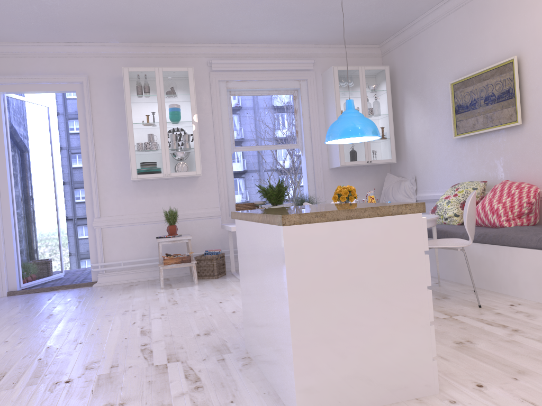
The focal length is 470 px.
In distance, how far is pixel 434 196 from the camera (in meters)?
5.73

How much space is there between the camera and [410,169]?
6226 mm

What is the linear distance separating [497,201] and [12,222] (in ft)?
17.3

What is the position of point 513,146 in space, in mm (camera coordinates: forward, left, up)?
(4478, -2315, 538)

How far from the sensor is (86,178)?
226 inches

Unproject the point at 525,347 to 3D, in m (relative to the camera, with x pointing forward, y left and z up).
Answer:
(2.53, -1.37, -0.78)

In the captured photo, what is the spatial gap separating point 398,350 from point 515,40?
361cm

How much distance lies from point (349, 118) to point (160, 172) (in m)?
2.34

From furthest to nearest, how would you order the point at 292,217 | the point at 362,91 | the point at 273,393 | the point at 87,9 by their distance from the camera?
the point at 362,91, the point at 87,9, the point at 273,393, the point at 292,217

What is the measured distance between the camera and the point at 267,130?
21.1ft

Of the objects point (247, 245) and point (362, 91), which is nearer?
point (247, 245)

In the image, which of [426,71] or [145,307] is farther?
[426,71]

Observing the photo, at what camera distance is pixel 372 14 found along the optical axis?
5.45m

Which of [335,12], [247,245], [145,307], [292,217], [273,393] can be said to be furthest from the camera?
[335,12]

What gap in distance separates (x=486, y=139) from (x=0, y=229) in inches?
215

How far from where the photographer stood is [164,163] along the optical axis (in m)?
5.54

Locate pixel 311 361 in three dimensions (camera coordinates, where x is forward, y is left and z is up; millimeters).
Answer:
(1906, -164, -644)

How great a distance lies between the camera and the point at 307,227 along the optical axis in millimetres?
1904

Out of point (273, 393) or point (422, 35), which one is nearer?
point (273, 393)

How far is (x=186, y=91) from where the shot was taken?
18.4 feet

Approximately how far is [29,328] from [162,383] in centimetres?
199

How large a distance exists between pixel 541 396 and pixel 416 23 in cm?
490

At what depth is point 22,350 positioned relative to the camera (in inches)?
127
